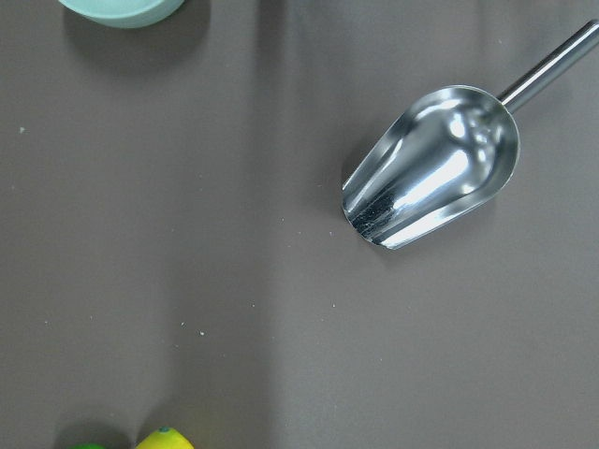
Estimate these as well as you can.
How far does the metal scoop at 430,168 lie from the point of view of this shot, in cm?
The depth is 36.1 centimetres.
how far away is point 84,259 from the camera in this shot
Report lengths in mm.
388 millimetres.
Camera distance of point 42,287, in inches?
15.3 inches, roughly.
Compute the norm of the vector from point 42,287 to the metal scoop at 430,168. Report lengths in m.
My estimate is 0.357 metres.
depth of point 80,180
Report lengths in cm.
It's 39.1 centimetres away.
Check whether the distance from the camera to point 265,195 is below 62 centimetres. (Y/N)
Y
